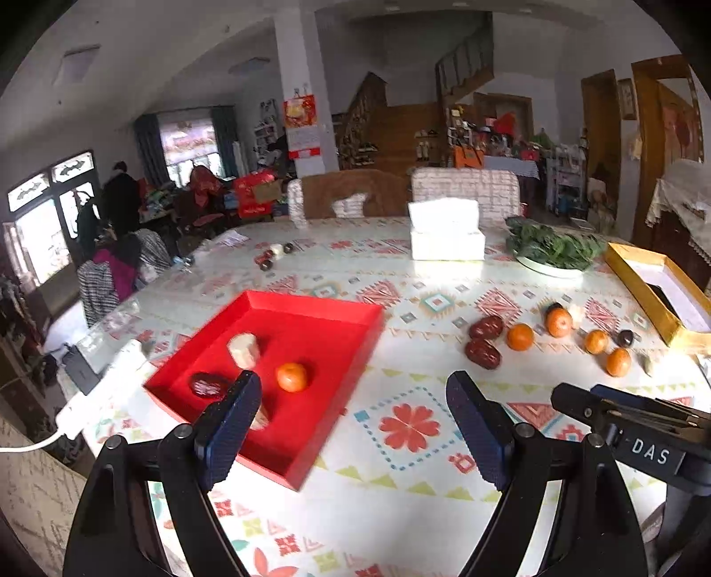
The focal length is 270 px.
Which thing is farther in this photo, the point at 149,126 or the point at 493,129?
the point at 149,126

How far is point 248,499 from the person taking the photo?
0.574 ft

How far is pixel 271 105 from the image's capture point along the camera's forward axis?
17.010 ft

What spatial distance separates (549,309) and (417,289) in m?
0.209

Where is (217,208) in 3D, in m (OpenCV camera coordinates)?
(-1.890, -1.262, 3.302)

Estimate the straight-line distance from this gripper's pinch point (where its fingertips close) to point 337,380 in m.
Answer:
0.166

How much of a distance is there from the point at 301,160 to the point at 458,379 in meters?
2.871

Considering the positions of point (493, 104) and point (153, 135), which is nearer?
point (493, 104)

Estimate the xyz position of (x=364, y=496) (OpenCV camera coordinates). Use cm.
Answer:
(0.8, 15.7, 17.6)

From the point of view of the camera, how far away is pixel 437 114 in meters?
3.302

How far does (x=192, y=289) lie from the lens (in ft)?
1.816

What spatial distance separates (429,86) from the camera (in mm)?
3436

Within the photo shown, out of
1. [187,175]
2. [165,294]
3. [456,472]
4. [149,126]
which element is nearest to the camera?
[456,472]

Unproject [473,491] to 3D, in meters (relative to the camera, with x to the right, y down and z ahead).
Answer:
(0.094, 0.152, 0.162)

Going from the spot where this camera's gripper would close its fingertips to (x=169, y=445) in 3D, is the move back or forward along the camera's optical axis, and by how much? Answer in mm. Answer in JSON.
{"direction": "back", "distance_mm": 71}

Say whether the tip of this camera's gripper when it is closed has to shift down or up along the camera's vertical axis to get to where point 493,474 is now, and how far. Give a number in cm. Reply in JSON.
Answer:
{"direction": "down", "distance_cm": 1.7}

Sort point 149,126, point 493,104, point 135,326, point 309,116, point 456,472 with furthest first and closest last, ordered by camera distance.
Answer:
point 149,126, point 493,104, point 309,116, point 135,326, point 456,472

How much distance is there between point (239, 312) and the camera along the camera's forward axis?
1.361 feet

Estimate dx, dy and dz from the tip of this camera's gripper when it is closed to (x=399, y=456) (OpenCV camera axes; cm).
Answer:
(3.8, 9.9, 7.3)

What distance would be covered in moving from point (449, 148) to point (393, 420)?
2899mm

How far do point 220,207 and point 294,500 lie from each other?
3.903 meters

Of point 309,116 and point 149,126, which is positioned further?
point 149,126

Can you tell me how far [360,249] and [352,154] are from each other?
341.5cm

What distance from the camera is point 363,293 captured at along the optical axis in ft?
1.436

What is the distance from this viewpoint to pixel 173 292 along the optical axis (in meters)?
0.559

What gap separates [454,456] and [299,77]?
301.4 centimetres

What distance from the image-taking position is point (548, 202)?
298.4 cm
